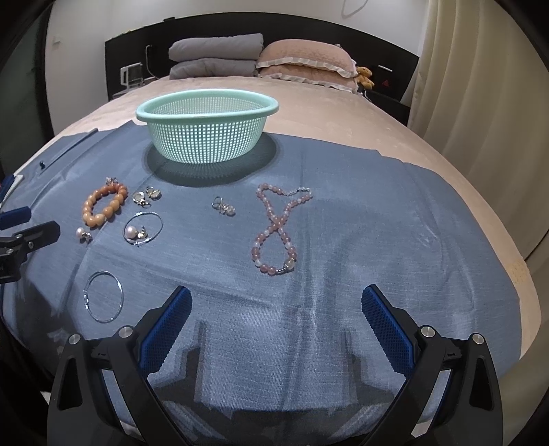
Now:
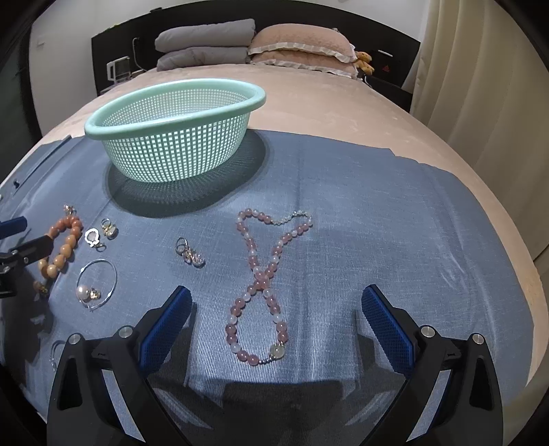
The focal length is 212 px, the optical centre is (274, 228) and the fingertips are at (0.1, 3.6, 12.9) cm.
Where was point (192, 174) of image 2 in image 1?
[220, 159]
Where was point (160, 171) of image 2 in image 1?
[195, 154]
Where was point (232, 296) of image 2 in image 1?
[256, 233]
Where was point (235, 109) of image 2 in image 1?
[256, 113]
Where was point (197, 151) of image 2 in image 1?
[225, 142]
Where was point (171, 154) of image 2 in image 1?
[205, 142]
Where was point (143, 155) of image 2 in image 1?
[182, 139]
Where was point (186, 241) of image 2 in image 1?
[221, 199]
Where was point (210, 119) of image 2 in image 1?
[236, 118]
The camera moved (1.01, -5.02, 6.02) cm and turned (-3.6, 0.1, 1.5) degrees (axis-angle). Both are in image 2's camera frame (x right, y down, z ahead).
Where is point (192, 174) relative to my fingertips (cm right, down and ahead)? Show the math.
In image 1: (220, 159)
Lens distortion: small
With the camera's turn undone = (220, 159) rotated by (3.6, -0.1, -1.5) degrees = (216, 145)
Parallax in y = 145 - 174 = -29 px
Pixels from centre = 145 - 228 = -83 px
Depth = (focal length * move down - pixels from centre * move ahead) / parallax = (212 * (-5.02) - (-83) * 6.02) / (-29) = (-1064.24 - (-499.66)) / (-29) = -564.58 / (-29) = 19.5 cm
Right of the camera: about -8.2 cm
Down from the camera: about -5.5 cm
Offset = (right, down, depth) - fingertips = (-8.2, -5.5, 19.5) - (0.1, 3.6, 12.9) = (-8.3, -9.1, 6.6) cm
Between the fingers? no
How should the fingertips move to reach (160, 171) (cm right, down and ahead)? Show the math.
In image 1: (195, 154)
Lens distortion: too large to triangulate
Estimated depth: about 16.6 cm
Right of the camera: about -10.2 cm
Down from the camera: about -5.2 cm
Offset = (right, down, depth) - fingertips = (-10.2, -5.2, 16.6) - (0.1, 3.6, 12.9) = (-10.3, -8.8, 3.7) cm
Between the fingers? no
